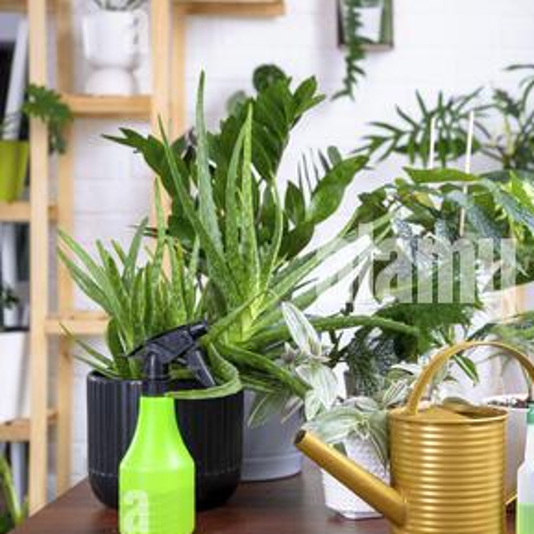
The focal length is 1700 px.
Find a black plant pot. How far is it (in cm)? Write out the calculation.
Location: (194, 429)
Edges: (87, 424), (241, 453)
Span in the image = sqrt((241 - 87)^2 + (453 - 424)^2) = 157 px
Real span: about 19.7 cm
Distance = focal length * real span / span in the image = 1700 * 19.7 / 157 = 213.3 cm
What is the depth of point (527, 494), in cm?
199.3
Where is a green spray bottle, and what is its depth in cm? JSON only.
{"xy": [161, 446], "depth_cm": 200.5}
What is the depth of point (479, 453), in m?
1.963
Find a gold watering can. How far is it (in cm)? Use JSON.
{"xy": [440, 466], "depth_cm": 195.5}
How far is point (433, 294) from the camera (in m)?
2.167
